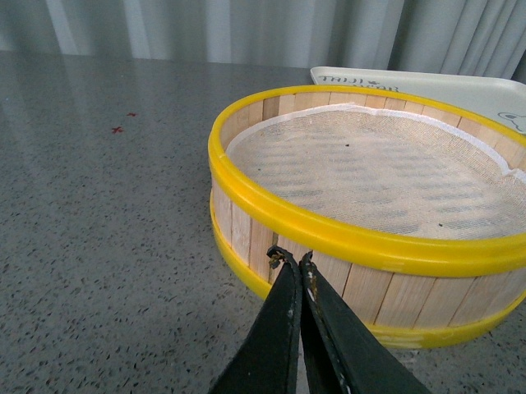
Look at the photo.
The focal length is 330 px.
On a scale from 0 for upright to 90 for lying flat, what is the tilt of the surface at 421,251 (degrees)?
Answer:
26°
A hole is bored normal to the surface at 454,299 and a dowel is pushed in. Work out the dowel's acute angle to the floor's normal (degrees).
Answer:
90°
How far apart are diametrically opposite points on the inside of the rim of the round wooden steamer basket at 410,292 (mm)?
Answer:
216 millimeters
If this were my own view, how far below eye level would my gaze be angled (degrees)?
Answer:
34°
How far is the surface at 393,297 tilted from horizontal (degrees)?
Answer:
89°
